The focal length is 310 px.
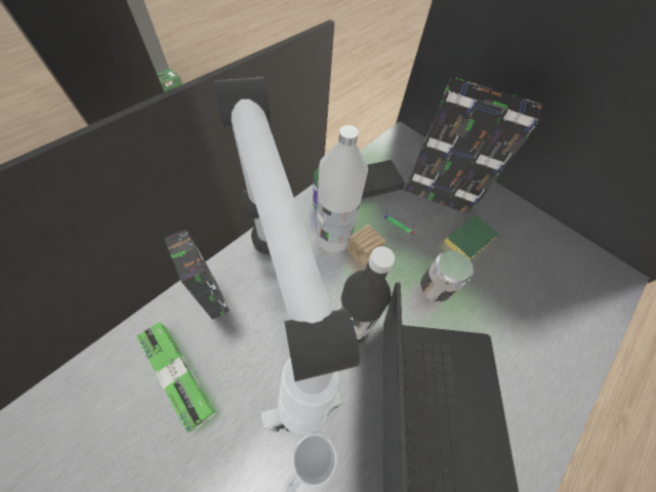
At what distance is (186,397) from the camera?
53.4 centimetres

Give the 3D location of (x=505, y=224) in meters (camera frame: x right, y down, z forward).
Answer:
(0.463, -0.055, 0.816)

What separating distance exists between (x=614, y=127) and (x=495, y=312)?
0.444m

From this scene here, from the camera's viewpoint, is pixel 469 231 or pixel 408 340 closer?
pixel 408 340

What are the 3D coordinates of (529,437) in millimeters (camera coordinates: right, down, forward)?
(367, 348, 570)

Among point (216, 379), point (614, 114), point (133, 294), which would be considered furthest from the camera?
point (133, 294)

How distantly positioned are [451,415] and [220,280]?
1.731ft

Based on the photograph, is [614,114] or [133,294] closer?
[614,114]

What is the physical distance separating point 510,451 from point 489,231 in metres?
0.460

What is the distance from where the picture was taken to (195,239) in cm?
114.2

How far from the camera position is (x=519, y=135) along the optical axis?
0.613 m

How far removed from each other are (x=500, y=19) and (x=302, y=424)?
84.5cm

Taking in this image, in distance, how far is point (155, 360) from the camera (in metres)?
0.561

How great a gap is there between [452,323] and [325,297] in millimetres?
456

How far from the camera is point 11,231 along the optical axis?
675 mm

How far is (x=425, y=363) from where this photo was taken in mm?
612

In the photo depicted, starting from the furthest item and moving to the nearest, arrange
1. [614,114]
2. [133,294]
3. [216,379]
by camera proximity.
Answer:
1. [133,294]
2. [614,114]
3. [216,379]

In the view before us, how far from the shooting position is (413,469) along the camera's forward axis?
523mm

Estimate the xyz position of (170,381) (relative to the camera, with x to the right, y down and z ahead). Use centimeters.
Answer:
(-27.4, 23.6, 54.5)

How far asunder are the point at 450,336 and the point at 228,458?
468 millimetres

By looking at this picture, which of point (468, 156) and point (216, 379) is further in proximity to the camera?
point (468, 156)

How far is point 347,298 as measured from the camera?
47.9cm

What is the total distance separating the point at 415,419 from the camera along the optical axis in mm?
561
